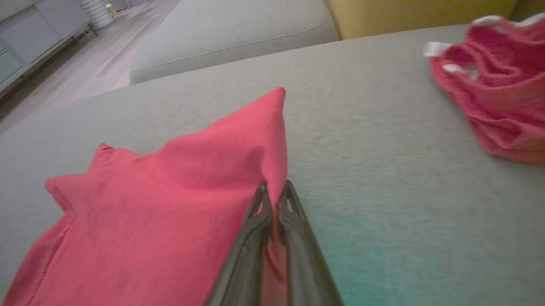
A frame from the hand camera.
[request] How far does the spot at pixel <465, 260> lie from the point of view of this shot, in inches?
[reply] Approx. 4.7 in.
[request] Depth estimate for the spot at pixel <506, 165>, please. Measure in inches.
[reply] Approx. 5.7 in.
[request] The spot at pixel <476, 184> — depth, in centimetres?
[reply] Approx. 14.1 cm.
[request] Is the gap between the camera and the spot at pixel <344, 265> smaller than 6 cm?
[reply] No.
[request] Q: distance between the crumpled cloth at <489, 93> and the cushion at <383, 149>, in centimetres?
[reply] Approx. 8.1 cm.
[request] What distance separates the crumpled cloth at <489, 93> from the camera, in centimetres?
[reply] Approx. 14.3 cm.
